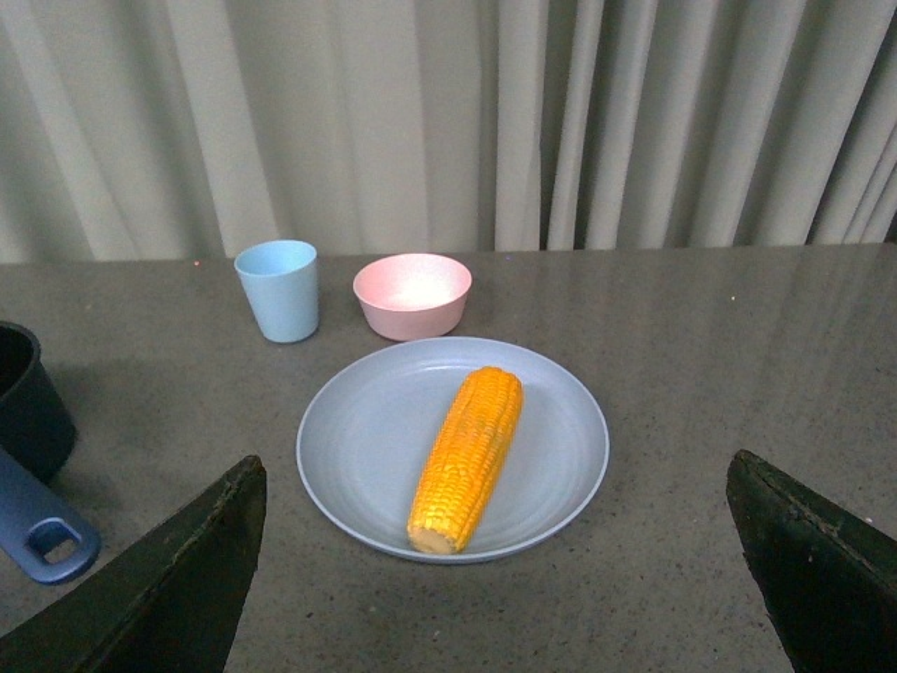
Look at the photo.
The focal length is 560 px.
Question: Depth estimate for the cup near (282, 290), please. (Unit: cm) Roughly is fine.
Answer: 51 cm

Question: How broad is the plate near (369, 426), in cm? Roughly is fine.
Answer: 21 cm

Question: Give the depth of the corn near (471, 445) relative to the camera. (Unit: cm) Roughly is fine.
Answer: 36 cm

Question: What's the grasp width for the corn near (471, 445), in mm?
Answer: 46 mm

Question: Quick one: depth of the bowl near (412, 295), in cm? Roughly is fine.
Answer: 60 cm

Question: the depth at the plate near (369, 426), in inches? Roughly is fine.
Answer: 17 in

